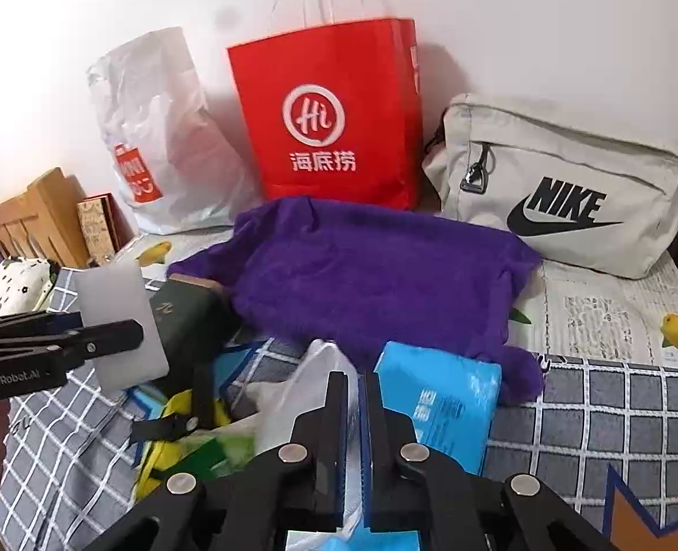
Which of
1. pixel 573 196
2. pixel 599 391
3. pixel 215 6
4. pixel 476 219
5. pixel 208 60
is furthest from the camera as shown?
pixel 208 60

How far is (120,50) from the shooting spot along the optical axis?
0.34m

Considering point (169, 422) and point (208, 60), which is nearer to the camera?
point (169, 422)

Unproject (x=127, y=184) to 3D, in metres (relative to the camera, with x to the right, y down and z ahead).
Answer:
(-0.352, -0.154, 0.500)

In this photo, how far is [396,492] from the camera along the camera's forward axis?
70 mm

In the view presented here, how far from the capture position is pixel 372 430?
0.09 meters

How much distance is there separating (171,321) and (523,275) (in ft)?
1.12

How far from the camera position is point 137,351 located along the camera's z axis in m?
0.20

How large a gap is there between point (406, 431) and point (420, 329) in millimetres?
243

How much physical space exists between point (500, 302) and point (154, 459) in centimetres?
33.5

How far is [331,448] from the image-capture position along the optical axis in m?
0.08

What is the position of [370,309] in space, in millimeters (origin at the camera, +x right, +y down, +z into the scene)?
(32, 35, 359)

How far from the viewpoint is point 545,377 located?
258 millimetres

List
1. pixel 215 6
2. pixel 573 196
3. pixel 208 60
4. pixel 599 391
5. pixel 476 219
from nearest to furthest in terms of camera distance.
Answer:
pixel 599 391
pixel 573 196
pixel 476 219
pixel 215 6
pixel 208 60

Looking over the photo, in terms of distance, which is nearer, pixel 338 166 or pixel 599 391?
pixel 599 391

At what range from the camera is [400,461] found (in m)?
0.08

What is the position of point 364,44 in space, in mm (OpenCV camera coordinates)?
(27, -265, 344)

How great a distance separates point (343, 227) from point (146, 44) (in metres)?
0.38

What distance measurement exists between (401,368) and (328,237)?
0.877 ft

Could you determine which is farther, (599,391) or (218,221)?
(218,221)

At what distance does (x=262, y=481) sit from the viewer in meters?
0.07

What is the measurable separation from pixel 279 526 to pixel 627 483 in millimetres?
282

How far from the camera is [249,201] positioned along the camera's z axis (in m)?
0.55
